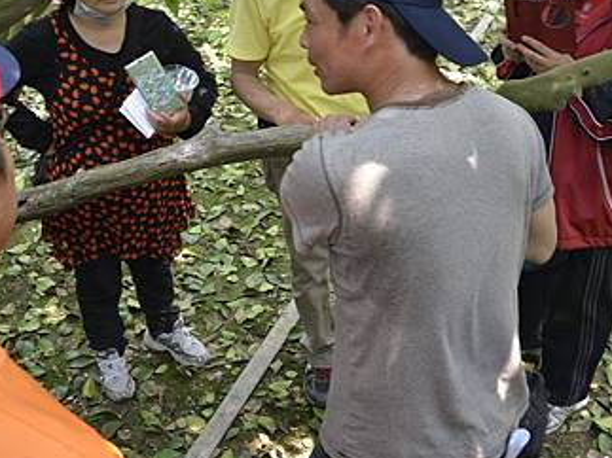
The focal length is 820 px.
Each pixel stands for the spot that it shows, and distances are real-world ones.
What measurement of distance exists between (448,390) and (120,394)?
216cm

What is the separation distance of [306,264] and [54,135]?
1113mm

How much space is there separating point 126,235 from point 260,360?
996mm

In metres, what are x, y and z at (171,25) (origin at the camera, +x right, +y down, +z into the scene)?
(-0.52, -0.79, 3.15)

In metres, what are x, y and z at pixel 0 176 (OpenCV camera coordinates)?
(-0.46, -0.08, 1.21)

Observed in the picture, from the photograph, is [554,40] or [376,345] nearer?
[376,345]

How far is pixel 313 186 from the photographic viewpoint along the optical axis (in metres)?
1.66

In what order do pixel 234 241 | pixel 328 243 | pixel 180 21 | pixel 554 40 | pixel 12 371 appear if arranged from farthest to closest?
pixel 180 21 > pixel 234 241 > pixel 554 40 > pixel 328 243 > pixel 12 371

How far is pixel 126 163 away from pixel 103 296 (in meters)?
1.34

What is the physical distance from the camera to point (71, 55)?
9.66 feet

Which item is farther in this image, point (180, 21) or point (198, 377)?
point (180, 21)

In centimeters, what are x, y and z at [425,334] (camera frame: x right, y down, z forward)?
(26, 23, 177)

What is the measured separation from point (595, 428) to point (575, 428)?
0.30ft

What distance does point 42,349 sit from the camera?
3980mm

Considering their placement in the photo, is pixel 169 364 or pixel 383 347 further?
pixel 169 364

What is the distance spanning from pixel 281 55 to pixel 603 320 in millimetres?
1624

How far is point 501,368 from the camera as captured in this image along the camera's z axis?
1.94 meters

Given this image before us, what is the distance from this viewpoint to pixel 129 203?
3162mm

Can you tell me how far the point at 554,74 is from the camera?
7.64ft

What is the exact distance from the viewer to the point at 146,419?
361 cm

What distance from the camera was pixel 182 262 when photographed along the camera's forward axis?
4.68m

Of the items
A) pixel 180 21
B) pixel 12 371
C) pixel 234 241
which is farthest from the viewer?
pixel 180 21

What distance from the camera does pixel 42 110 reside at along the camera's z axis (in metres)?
6.10
